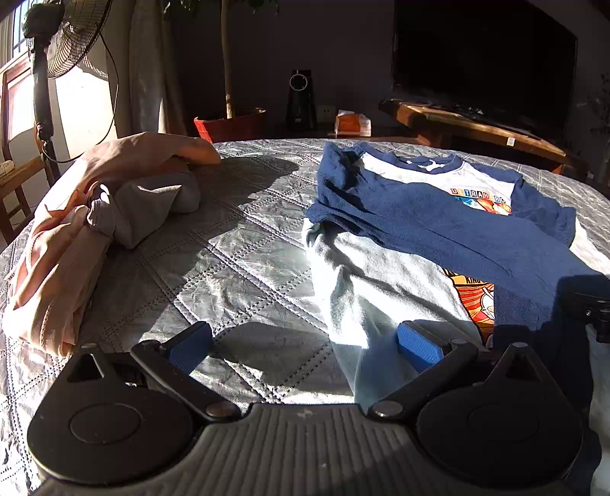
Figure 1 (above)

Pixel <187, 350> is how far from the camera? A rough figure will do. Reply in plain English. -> Pixel <187, 350> has a depth from the camera of 11 cm.
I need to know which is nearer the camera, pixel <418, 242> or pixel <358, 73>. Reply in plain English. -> Comparing how far pixel <418, 242> and pixel <358, 73> are from the camera, the nearer is pixel <418, 242>.
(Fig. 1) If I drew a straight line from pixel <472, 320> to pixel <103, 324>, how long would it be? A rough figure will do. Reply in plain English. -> Pixel <472, 320> and pixel <103, 324> are 24 cm apart.
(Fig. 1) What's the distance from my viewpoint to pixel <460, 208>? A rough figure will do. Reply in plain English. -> Seen from the camera, pixel <460, 208> lies at a depth of 27 cm.
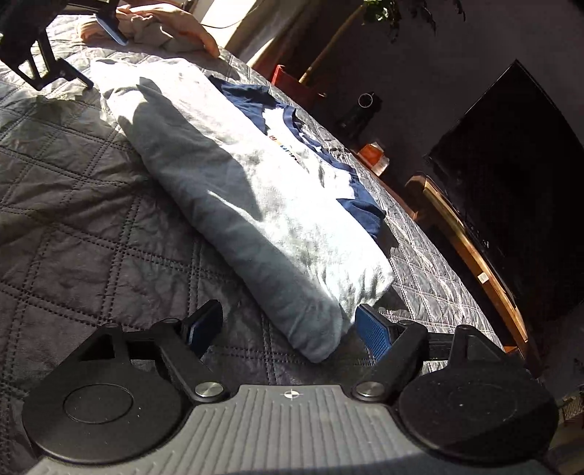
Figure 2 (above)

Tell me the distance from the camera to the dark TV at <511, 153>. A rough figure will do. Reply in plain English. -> The dark TV at <511, 153> is at a depth of 76 cm.
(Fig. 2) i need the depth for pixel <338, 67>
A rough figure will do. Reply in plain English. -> Pixel <338, 67> lies at roughly 104 cm from the camera.
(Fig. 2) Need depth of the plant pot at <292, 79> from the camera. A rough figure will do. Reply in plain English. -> Measured from the camera, the plant pot at <292, 79> is 95 cm away.
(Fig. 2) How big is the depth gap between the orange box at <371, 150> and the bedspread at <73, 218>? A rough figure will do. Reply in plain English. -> How much farther the orange box at <371, 150> is than the bedspread at <73, 218> from the camera: 92 cm.
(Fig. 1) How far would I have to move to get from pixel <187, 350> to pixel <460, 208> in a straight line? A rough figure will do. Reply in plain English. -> Pixel <187, 350> and pixel <460, 208> sit about 28 cm from each other.
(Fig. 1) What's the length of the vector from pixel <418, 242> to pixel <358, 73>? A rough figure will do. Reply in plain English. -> The direct distance between pixel <418, 242> and pixel <358, 73> works out to 115 cm.
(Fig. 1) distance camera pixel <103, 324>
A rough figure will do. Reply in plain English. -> From the lens, pixel <103, 324> is about 15 cm away.
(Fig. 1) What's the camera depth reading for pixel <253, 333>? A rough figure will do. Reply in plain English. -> Along the camera's viewing axis, pixel <253, 333> is 15 cm out.
